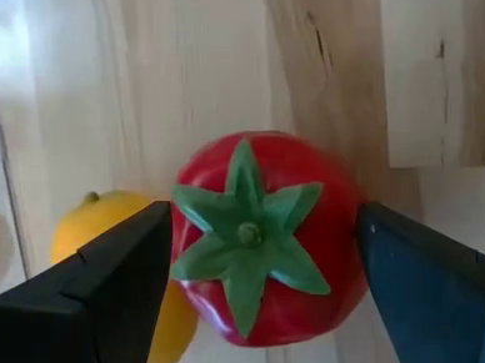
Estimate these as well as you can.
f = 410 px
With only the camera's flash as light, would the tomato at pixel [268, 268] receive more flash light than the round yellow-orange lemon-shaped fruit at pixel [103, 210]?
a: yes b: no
a

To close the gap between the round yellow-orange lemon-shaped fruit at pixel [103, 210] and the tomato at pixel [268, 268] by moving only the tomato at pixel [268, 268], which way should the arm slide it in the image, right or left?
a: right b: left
b

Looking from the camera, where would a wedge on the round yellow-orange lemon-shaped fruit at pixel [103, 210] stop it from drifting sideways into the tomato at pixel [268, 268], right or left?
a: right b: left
a

